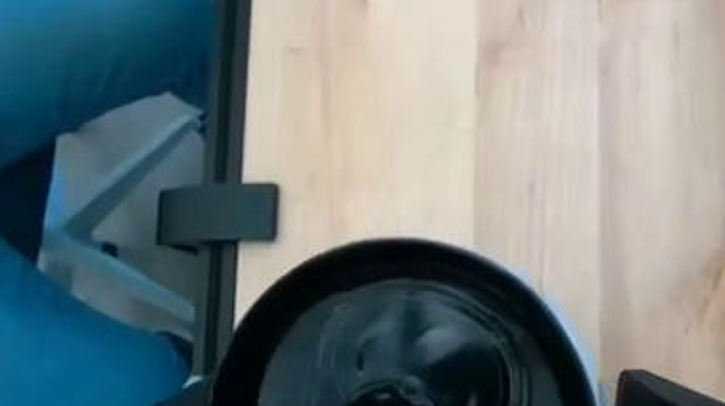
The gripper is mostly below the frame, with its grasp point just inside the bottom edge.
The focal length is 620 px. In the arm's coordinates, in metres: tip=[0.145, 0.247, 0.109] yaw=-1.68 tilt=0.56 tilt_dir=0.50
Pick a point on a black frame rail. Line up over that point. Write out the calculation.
Black frame rail: at (225, 131)
Where the gripper would land: (435, 392)
Error right in the picture ≈ -0.131 m
Error up in the picture ≈ 0.105 m
Picture right, in the arm's axes = (cos(yaw), sin(yaw)) = (cos(-1.68), sin(-1.68)) = (-0.109, -0.994)
Picture up, in the arm's axes = (-sin(yaw), cos(yaw)) = (0.994, -0.109)
Move = error right × picture right + error up × picture up = -0.131 × (-0.109, -0.994) + 0.105 × (0.994, -0.109) = (0.119, 0.119) m
Goal = tip + move = (0.145, 0.247) + (0.119, 0.119) = (0.264, 0.366) m
Length of the move = √(0.119² + 0.119²) = 0.168 m
Already lined up (within 0.02 m)? 0.168 ≥ 0.02, so no
